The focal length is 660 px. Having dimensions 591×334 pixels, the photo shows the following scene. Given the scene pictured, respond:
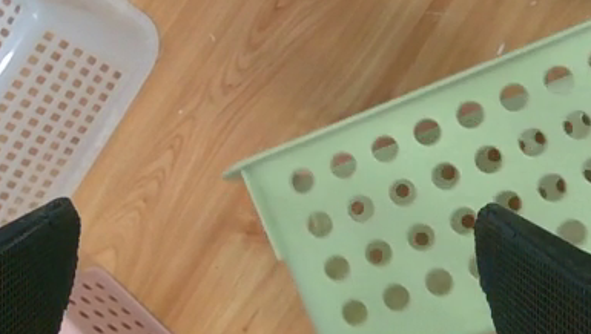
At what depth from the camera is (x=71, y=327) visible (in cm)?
42.2

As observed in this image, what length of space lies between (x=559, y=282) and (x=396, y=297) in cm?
11.6

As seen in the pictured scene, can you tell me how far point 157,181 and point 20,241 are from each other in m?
0.406

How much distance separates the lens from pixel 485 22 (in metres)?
0.451

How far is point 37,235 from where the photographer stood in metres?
0.122

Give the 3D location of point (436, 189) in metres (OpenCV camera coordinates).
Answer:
(0.045, 0.007, 0.214)

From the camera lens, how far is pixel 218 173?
1.640ft

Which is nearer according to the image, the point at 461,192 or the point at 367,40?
the point at 461,192

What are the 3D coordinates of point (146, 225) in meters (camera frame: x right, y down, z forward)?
(-0.115, 0.045, 0.512)

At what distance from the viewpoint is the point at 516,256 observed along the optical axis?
125mm

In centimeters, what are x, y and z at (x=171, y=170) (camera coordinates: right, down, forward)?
(-9.7, 0.2, 51.4)

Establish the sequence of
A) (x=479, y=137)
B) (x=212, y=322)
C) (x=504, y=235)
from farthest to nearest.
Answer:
(x=212, y=322)
(x=479, y=137)
(x=504, y=235)

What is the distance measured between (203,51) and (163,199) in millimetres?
122

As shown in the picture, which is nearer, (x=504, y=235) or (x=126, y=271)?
(x=504, y=235)

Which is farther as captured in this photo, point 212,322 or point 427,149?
point 212,322

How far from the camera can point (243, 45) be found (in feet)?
1.685

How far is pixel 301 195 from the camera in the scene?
22.1 centimetres

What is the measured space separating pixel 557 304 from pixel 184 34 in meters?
0.465

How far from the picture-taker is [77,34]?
0.486m

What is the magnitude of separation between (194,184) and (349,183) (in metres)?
0.302

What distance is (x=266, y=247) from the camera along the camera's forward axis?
1.561 ft

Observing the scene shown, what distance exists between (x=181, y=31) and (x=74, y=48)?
0.292 ft

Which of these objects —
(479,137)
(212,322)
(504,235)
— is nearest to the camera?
(504,235)
